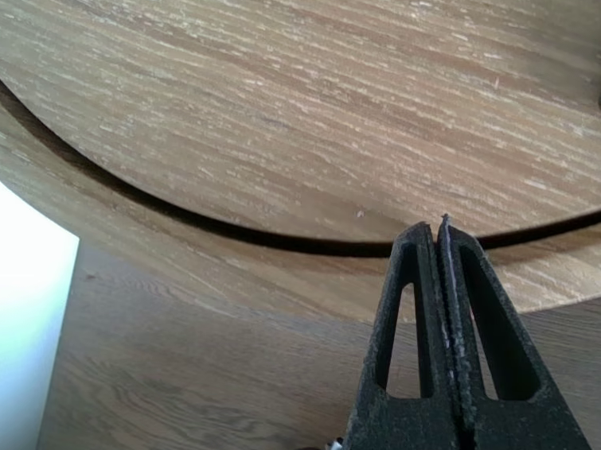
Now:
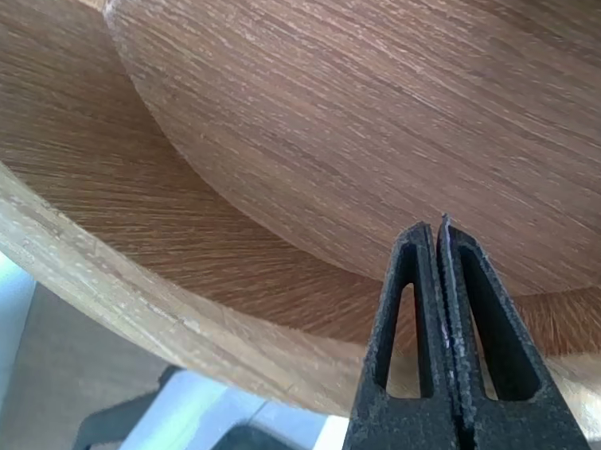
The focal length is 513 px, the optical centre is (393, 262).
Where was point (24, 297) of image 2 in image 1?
[32, 432]
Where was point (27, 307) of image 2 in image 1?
[36, 440]
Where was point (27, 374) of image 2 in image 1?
out of view
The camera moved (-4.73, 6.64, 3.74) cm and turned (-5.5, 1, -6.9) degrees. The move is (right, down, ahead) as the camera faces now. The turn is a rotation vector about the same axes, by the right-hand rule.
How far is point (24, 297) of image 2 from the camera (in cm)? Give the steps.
Same point in image 1: (32, 432)
Lens distortion: small
Corrected for the turn = (32, 432) rotated by (5.5, -1, 6.9) degrees = (12, 337)
Shift in y = 337 - 297 = 40 px
Pixels from centre = 337 - 262 = 75 px
Depth = (focal length * move down - pixels from centre * move ahead) / shift = (513 * 6.64 - 75 * 3.74) / 40 = (3406.32 - 280.5) / 40 = 3125.82 / 40 = 78.1 cm
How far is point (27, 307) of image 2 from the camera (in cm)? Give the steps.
Same point in image 1: (36, 440)
Lens distortion: too large to triangulate
Depth by eye ~ 78.2 cm
